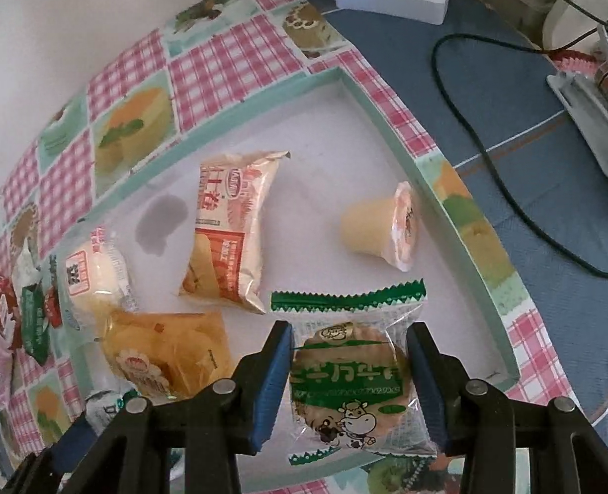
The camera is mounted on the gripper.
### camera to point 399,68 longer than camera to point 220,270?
Yep

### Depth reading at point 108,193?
0.255 metres.

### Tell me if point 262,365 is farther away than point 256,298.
Nope

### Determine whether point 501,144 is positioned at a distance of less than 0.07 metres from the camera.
Nope

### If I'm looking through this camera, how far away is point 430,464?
Estimated at 0.139 metres.

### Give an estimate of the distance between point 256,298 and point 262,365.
The distance is about 0.078 metres.

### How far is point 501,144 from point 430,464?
Close to 0.223 metres.

